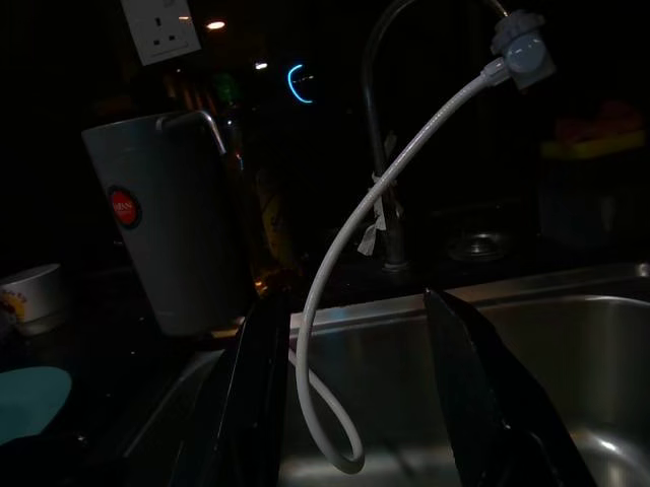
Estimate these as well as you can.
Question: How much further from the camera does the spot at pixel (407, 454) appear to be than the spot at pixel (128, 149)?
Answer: 8.1cm.

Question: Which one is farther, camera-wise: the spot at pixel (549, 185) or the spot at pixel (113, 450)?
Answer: The spot at pixel (549, 185).

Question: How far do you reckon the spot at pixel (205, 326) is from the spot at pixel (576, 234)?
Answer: 43.0cm.

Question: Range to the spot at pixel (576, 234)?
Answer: 46.0cm.

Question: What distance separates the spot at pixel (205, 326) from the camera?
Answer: 46.1cm.

